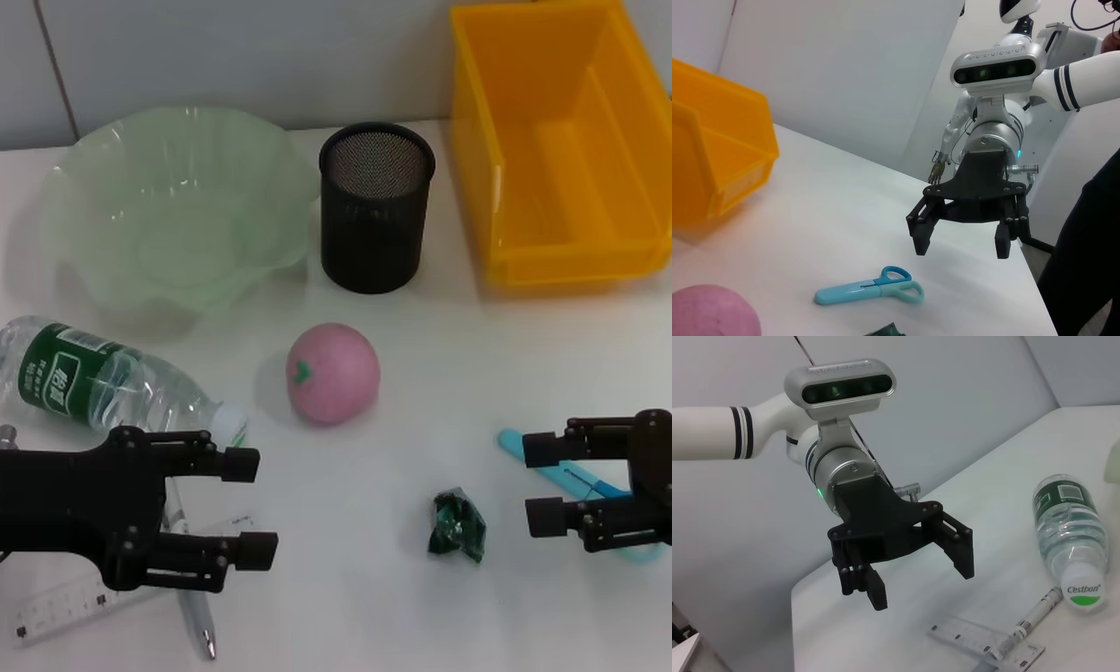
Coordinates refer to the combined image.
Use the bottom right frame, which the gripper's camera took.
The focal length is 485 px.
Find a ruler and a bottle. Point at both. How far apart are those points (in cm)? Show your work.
Ruler: pixel (981, 643), depth ≈ 40.7 cm
Bottle: pixel (1070, 531), depth ≈ 41.1 cm
Offset in the image plane ≈ 11.9 cm
Depth offset = 41.1 − 40.7 = 0.4 cm
Distance = √(offset in the image plane² + depth offset²) = √(11.9² + 0.4²) = 11.9 cm
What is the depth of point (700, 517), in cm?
77.1
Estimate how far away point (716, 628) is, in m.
0.800
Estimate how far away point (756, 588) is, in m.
0.815
